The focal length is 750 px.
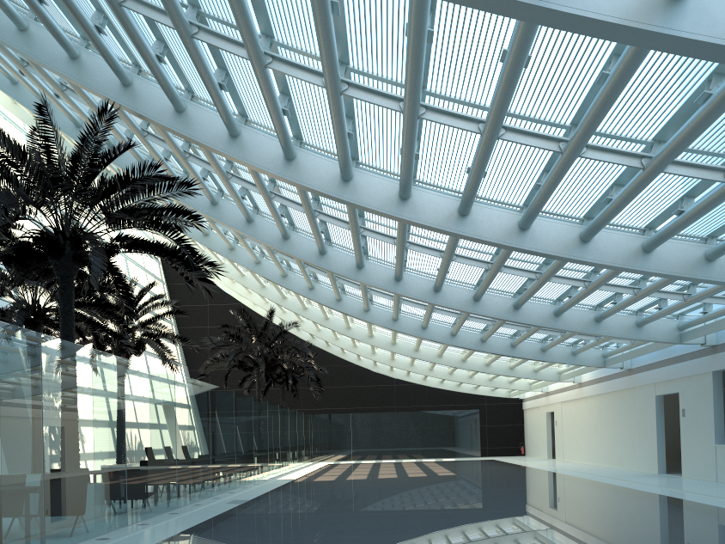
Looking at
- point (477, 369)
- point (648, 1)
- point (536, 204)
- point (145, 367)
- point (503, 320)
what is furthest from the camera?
point (477, 369)

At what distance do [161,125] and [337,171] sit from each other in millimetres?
2911

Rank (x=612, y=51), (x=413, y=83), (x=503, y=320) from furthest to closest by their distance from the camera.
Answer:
1. (x=503, y=320)
2. (x=413, y=83)
3. (x=612, y=51)

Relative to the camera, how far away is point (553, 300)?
17913 mm

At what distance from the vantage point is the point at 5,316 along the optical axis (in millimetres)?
18017

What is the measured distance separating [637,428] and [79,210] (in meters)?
17.7

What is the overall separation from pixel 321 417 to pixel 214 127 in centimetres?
2987

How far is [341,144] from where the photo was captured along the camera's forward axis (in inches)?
426

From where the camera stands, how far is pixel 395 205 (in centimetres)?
1211

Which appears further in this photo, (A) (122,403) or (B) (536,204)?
(A) (122,403)

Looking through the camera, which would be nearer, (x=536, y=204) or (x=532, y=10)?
(x=532, y=10)

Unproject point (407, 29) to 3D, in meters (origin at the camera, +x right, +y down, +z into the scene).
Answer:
(0.42, -2.19, 7.53)

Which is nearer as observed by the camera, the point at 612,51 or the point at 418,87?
the point at 612,51

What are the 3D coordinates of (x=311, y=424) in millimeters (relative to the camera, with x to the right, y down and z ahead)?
(-2802, 8269, 40252)

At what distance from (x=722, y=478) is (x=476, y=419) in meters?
23.8

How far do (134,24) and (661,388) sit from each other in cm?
1675

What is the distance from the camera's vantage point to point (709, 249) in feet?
38.5

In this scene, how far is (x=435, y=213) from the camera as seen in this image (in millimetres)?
12070

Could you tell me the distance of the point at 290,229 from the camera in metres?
18.5

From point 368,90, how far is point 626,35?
3.84 metres

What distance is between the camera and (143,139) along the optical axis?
16.0 metres

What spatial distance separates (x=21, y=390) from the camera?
27.3 ft

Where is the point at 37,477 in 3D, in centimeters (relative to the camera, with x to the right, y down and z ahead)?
(-381, 236, 845)
